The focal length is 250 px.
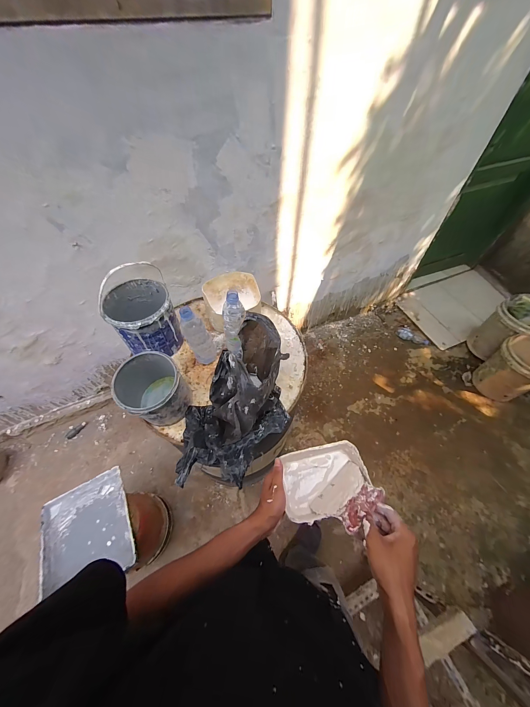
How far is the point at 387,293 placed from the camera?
7.354 ft

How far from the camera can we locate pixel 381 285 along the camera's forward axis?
2.089 meters

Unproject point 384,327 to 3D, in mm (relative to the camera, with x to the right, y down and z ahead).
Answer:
(1056, -232, 2204)

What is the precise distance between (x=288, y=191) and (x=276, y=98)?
312mm

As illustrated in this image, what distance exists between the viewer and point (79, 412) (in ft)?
5.492

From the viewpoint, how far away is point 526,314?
64.46 inches

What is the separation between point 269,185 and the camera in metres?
1.064

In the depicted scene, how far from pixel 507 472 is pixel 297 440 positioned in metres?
1.318

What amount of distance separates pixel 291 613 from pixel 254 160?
1.310 meters

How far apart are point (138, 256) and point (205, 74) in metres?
0.636

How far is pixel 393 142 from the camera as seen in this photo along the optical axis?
1.134 metres

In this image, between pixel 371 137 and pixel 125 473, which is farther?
pixel 125 473

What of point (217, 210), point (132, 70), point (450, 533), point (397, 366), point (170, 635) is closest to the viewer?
point (170, 635)

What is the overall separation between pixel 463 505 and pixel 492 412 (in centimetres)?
69.0

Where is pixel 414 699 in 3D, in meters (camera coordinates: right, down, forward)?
(0.173, 0.400, 0.290)

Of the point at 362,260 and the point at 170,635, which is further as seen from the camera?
the point at 362,260

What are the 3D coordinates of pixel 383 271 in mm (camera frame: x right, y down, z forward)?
(912, -633, 1932)

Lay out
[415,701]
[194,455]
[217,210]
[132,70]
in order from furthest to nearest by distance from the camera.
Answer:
[217,210] → [132,70] → [194,455] → [415,701]

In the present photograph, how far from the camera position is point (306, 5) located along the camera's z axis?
0.717 metres

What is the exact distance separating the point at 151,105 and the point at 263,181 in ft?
1.450

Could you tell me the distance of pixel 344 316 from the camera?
86.31 inches

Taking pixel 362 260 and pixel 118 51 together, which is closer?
pixel 118 51

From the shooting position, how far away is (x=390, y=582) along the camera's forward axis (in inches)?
13.24
